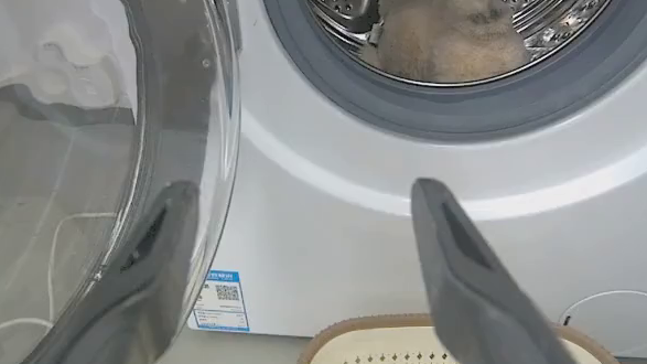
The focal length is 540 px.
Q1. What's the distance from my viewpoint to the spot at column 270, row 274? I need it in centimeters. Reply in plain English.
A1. The distance between the lens and the spot at column 270, row 274 is 61.5 cm.

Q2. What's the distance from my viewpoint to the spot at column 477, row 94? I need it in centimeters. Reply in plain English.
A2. The distance between the lens and the spot at column 477, row 94 is 52.7 cm.

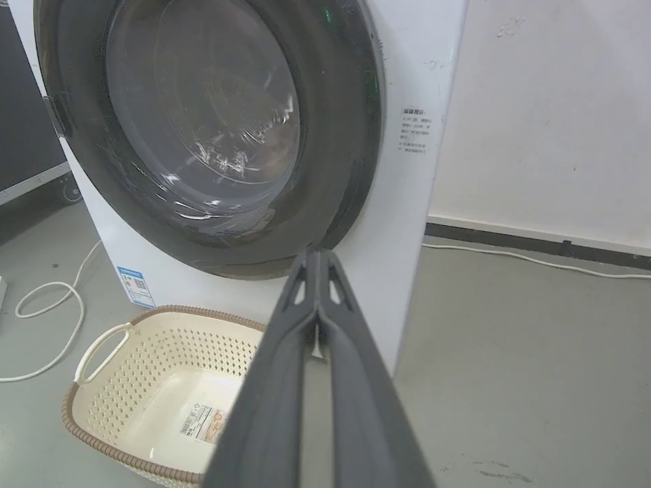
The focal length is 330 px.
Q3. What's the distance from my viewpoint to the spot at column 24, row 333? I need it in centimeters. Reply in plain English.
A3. The distance between the lens and the spot at column 24, row 333 is 72.0 cm.

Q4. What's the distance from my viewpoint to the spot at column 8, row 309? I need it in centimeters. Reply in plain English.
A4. The distance between the lens and the spot at column 8, row 309 is 78.4 cm.

